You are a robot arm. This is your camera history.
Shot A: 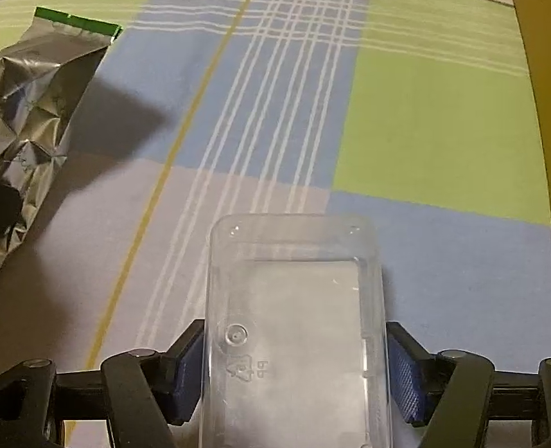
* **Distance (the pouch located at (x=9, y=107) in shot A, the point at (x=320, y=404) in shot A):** 6 in
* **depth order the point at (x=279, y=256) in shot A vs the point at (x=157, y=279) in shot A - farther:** the point at (x=157, y=279) in shot A
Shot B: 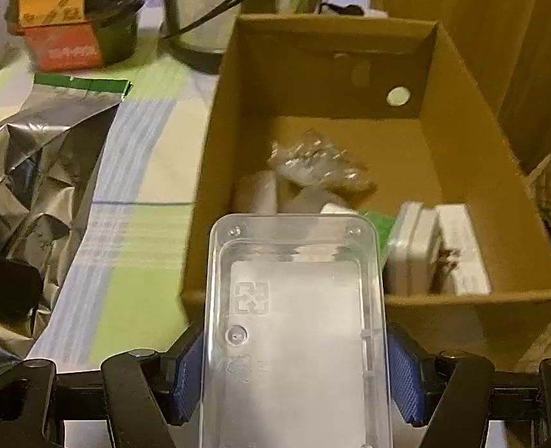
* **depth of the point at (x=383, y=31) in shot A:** 10 in
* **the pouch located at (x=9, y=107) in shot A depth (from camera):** 7 in
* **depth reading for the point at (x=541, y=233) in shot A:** 7 in
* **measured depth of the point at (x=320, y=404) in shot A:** 5 in
